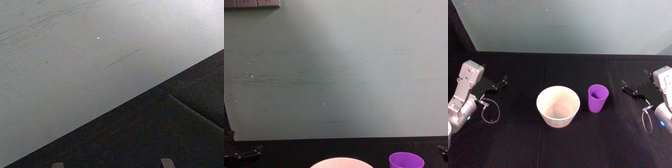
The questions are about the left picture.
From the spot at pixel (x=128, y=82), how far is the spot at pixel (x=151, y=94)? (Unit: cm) about 34.9 centimetres
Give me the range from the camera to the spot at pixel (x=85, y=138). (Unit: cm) about 38.9 centimetres
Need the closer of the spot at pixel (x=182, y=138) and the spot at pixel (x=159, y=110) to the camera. the spot at pixel (x=182, y=138)
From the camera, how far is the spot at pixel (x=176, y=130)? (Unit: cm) about 34.0 centimetres
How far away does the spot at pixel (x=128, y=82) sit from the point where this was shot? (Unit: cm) about 77.1 centimetres
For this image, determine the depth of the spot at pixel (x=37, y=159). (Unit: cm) about 38.6 centimetres
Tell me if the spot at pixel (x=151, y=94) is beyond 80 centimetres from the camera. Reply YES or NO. NO
